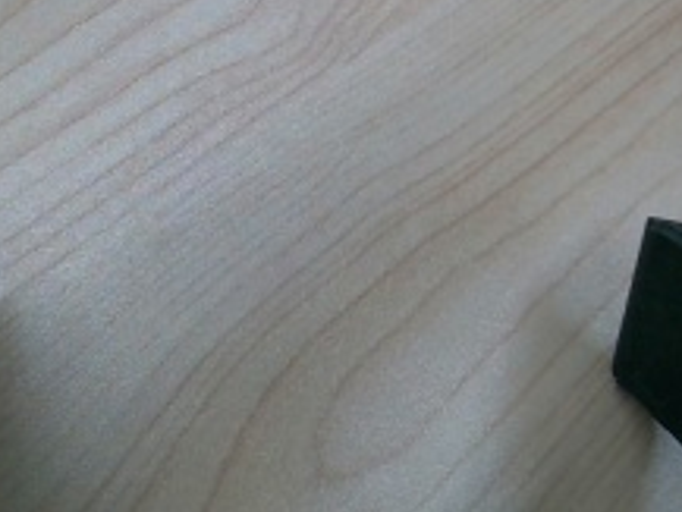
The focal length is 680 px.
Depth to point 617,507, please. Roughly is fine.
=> ~0.10 metres
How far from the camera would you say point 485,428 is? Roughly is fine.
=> ~0.10 metres
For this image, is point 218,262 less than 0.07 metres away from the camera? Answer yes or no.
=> no
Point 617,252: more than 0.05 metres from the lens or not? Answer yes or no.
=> yes
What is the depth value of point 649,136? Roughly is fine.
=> ~0.13 metres
